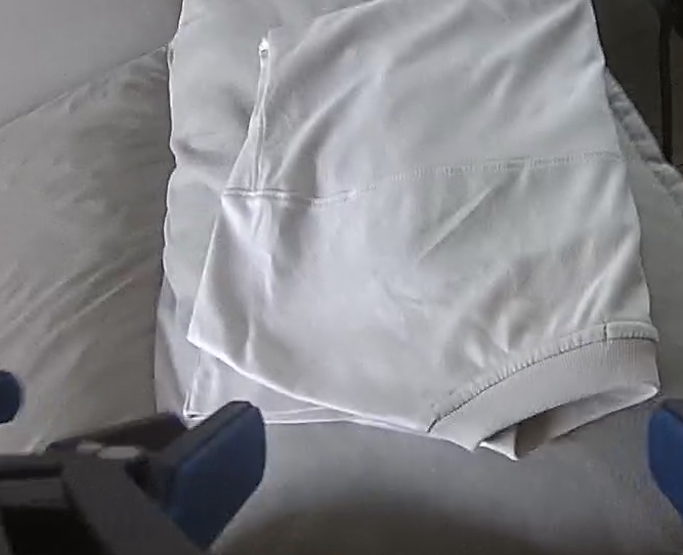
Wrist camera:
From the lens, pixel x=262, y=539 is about 36 centimetres away.
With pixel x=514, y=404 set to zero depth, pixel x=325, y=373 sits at 6 centimetres.
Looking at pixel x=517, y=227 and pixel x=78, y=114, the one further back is pixel x=78, y=114.
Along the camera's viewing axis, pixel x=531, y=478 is 30 centimetres out.
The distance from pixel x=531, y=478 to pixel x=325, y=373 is 11 centimetres.
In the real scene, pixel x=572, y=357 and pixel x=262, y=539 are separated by 18 centimetres, point to point.
